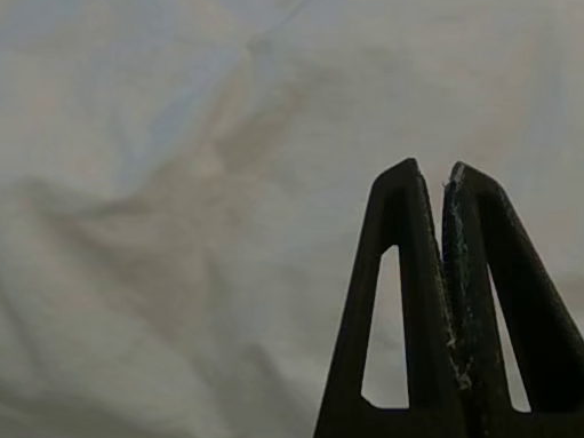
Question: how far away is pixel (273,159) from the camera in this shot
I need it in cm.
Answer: approx. 43.8 centimetres

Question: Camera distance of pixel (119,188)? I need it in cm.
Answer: approx. 43.7 centimetres

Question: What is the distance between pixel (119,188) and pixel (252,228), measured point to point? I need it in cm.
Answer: approx. 7.8 centimetres

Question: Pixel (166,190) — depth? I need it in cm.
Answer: approx. 43.4 centimetres

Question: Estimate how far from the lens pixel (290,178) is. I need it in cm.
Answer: approx. 43.4 centimetres

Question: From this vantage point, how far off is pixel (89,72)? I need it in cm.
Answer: approx. 47.2 centimetres

